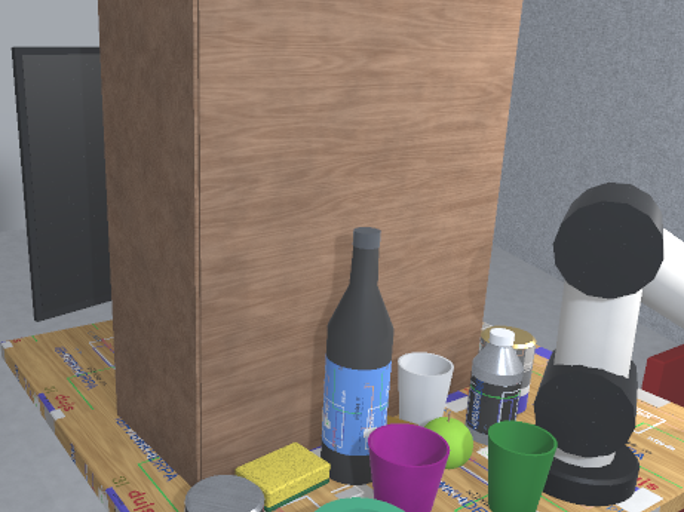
1. What is the depth value of the bottle at <494, 385>, in inches? Leave out the unit.
37.1
2. Need depth of the spot at pixel <101, 226> from the camera. Measure in inches. Leave out the unit.
38.9
3. Give the depth of the cup at <518, 471> relative to the camera. Measure in inches. Leave out the unit.
31.1
